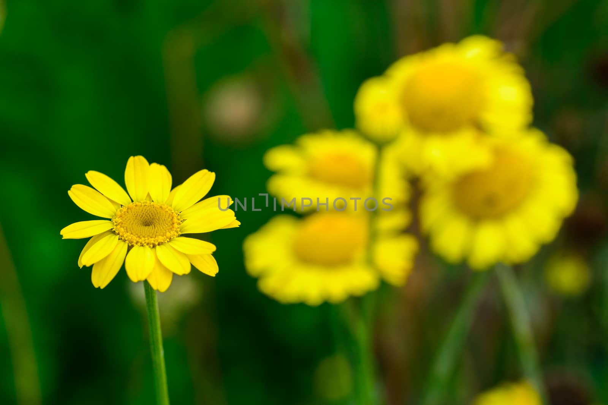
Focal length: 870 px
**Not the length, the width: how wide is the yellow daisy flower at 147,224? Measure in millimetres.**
35 millimetres.

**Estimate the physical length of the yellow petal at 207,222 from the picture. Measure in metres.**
0.01 metres.

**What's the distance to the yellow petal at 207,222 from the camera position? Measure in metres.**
0.17 metres.

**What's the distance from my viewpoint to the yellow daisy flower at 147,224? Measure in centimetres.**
17 centimetres.

